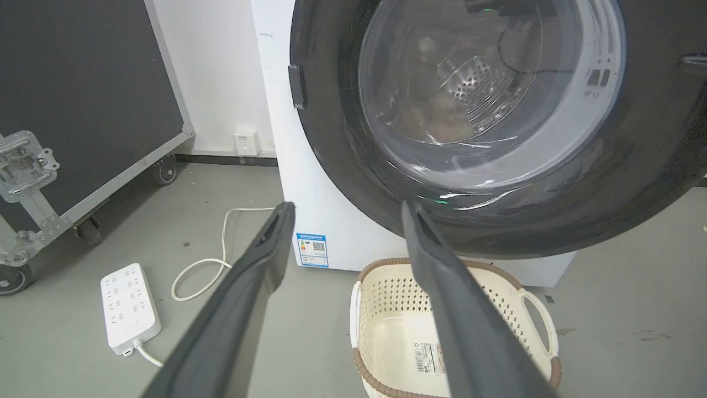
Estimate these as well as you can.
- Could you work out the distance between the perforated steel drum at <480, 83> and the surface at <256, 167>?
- 1.000 m
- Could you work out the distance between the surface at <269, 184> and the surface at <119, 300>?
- 0.581 m
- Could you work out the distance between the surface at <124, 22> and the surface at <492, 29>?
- 1.011 m
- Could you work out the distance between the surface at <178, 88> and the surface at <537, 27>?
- 1.176 m
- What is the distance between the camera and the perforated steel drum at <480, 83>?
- 0.412 m
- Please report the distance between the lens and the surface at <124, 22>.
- 0.774 m
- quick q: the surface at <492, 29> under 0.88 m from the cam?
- yes
